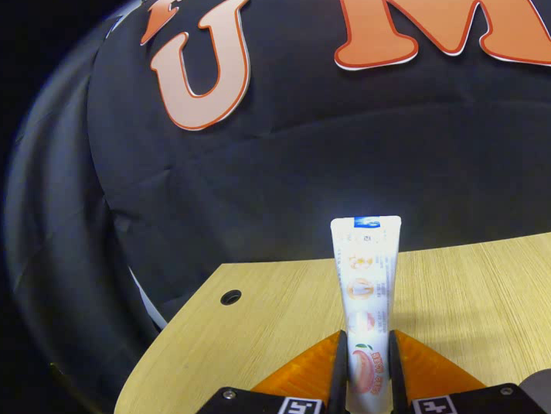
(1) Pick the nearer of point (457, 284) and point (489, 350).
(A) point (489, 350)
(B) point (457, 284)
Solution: (A) point (489, 350)
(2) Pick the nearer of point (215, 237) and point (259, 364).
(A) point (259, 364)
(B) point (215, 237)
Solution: (A) point (259, 364)
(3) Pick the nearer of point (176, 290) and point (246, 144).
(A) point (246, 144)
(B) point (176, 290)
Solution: (A) point (246, 144)
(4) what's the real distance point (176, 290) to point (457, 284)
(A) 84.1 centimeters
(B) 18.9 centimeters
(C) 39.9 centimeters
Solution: (A) 84.1 centimeters
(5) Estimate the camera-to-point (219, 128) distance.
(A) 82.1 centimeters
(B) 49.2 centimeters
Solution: (B) 49.2 centimeters
